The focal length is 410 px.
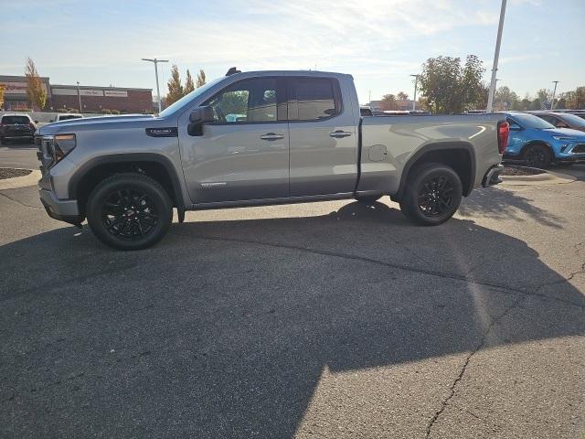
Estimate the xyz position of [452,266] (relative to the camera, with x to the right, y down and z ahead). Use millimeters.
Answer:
(1719, 507, 4441)

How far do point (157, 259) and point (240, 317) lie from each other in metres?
1.73

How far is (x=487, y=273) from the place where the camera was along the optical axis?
428cm

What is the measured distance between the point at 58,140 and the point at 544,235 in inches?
245

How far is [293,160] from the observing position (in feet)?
16.9

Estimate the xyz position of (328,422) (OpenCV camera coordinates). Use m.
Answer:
(0.20, 1.10, 2.24)

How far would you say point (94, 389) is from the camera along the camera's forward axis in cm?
250

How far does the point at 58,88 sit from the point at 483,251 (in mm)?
73000

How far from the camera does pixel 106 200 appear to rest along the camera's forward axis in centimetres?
470

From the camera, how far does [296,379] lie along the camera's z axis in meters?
2.58

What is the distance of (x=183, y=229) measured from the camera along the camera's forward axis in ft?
19.2

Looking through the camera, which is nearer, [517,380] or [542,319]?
[517,380]

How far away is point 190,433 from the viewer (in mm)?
2164

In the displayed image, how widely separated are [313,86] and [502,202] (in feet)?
15.2

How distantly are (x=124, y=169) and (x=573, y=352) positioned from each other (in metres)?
4.68

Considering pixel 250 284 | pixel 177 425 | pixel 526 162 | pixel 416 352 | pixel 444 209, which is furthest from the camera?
pixel 526 162

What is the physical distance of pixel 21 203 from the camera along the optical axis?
23.9 ft

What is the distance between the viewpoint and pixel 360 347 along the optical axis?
293 centimetres

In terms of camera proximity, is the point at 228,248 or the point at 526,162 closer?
the point at 228,248

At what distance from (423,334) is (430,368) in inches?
16.6

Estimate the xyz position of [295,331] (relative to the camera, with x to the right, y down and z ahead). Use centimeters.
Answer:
(2, 85, 314)

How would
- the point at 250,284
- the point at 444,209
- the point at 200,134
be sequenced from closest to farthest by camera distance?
1. the point at 250,284
2. the point at 200,134
3. the point at 444,209
